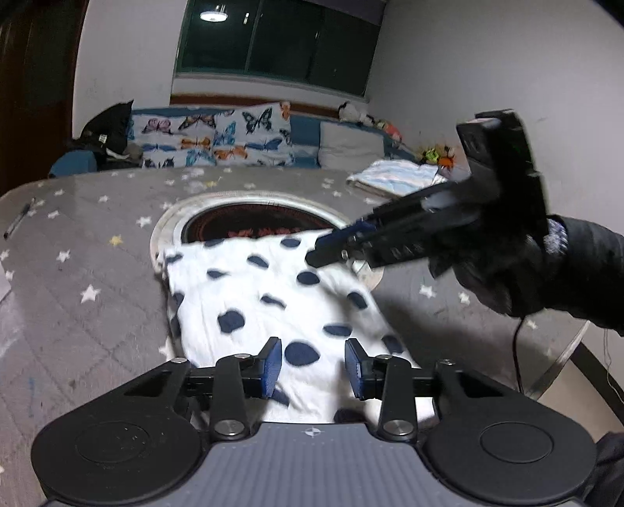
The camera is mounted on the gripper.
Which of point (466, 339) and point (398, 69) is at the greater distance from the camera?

point (398, 69)

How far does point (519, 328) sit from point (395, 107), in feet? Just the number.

10

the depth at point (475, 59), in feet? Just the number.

6

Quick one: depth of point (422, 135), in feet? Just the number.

8

